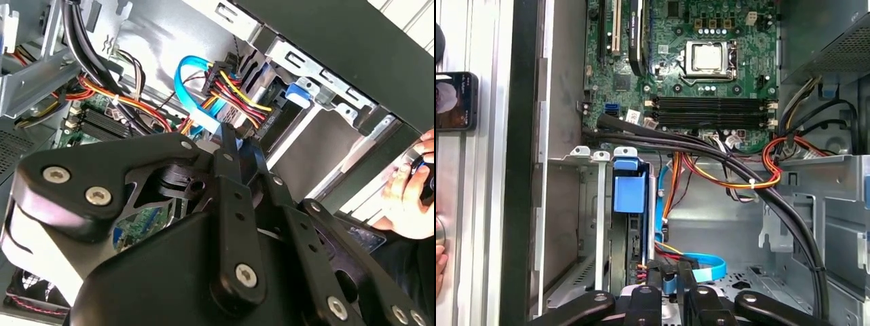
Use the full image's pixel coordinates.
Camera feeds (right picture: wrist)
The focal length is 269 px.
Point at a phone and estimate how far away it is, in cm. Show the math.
Location: (455, 101)
Endpoints: (457, 72), (457, 130)
Span in pixels = 130 − 72 = 58 px
Physical span ≈ 7.8 cm
Depth = focal length × physical span / span in pixels = 269 × 7.8 / 58 = 36.2 cm
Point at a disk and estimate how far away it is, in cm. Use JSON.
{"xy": [632, 194], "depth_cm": 19.7}
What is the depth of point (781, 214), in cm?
23.9
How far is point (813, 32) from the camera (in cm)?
26.9
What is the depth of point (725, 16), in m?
0.340
